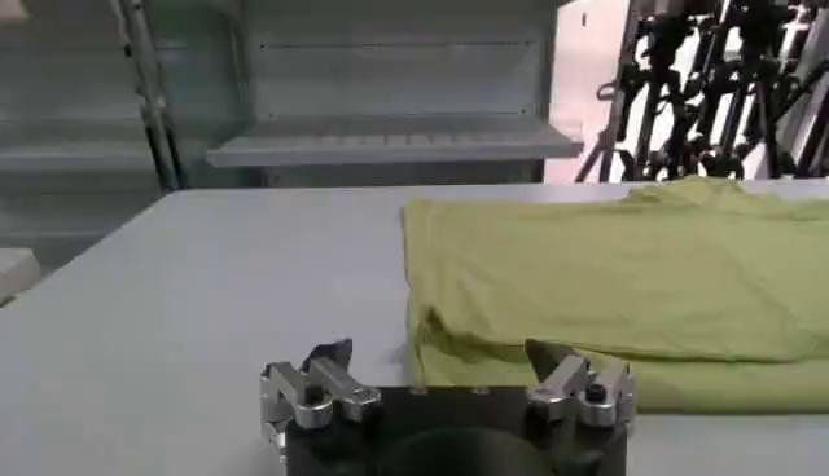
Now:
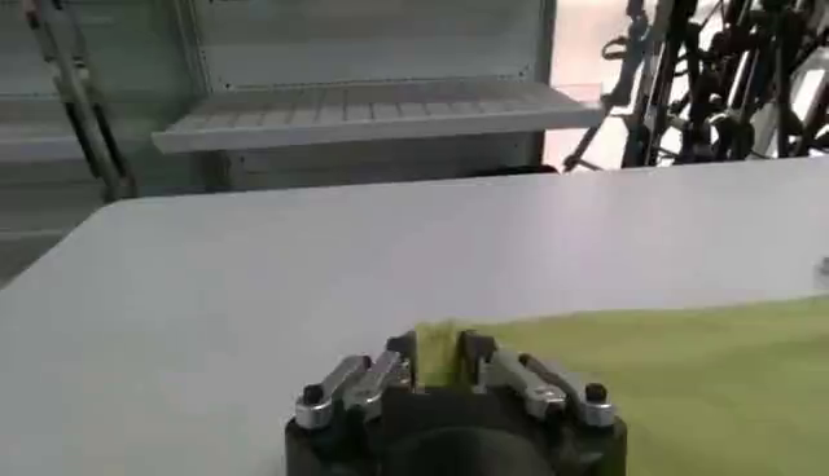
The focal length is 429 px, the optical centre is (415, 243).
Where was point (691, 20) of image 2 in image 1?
[671, 67]
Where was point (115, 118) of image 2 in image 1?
[179, 139]
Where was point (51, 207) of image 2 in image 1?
[122, 211]
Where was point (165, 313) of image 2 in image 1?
[205, 250]
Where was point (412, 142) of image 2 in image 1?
[424, 168]
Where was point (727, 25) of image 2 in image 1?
[696, 72]
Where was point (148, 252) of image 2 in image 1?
[198, 220]
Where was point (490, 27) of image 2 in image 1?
[495, 71]
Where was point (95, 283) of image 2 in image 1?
[165, 234]
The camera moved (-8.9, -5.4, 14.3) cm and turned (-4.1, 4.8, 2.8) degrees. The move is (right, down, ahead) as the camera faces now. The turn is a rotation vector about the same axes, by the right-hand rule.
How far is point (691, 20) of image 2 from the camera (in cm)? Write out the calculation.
In image 1: (671, 67)
Lens distortion: small
Corrected for the turn = (671, 67) rotated by (4.1, -4.8, -2.8) degrees = (623, 27)
Disparity in x = 623 - 691 = -68 px
Pixels from centre = 623 - 415 = 208 px
Depth = (focal length × move right - pixels from centre × move ahead) / disparity = (429 × (-8.9) - 208 × 14.3) / (-68) = (-3818.1 - 2974.4) / (-68) = -6792.5 / (-68) = 99.9 cm
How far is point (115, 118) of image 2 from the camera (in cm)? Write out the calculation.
In image 1: (179, 139)
Lens distortion: small
Corrected for the turn = (179, 139) rotated by (4.1, -4.8, -2.8) degrees = (118, 113)
Disparity in y = 113 - 118 = -5 px, too small to triangulate
Depth ≈ 71.0 cm
